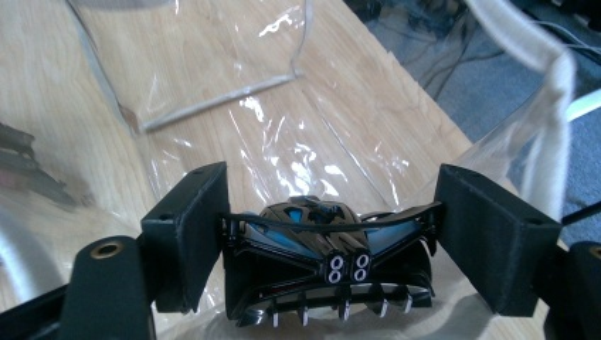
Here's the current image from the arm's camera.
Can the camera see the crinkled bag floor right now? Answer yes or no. yes
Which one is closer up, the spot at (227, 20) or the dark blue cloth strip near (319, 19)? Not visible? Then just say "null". null
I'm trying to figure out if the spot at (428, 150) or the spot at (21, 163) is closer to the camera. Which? That would be the spot at (21, 163).
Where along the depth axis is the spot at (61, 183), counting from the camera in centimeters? 29.1 cm or so.
